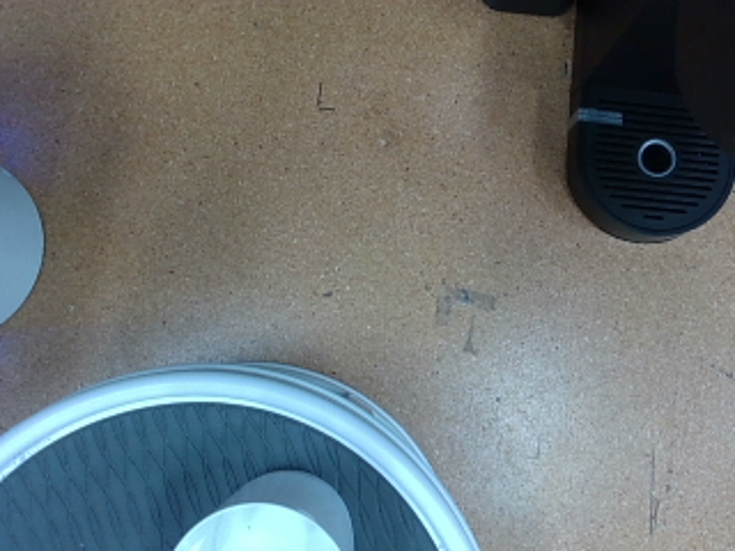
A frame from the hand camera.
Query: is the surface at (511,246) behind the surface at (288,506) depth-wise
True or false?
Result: true
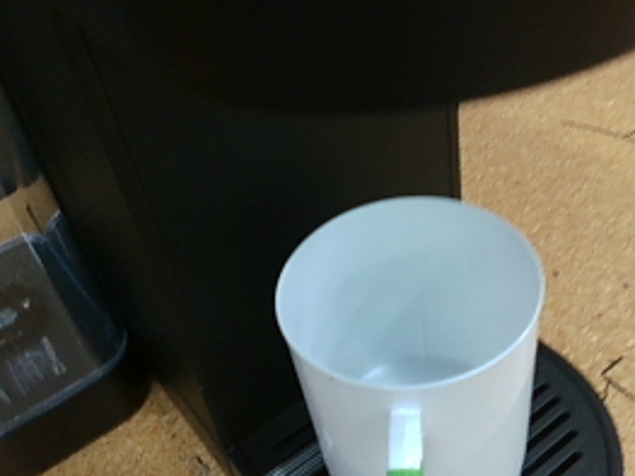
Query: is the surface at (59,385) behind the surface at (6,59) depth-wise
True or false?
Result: true
